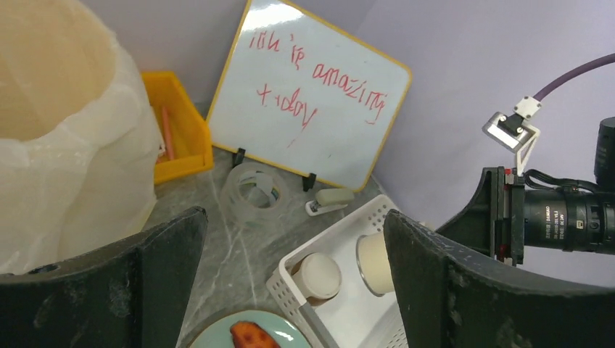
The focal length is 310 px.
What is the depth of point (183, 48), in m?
0.53
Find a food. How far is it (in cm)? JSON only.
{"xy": [246, 331], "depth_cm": 40.7}
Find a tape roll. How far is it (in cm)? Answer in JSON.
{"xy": [263, 192], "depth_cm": 58.7}
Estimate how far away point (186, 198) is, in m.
0.51
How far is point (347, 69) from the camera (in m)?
0.59
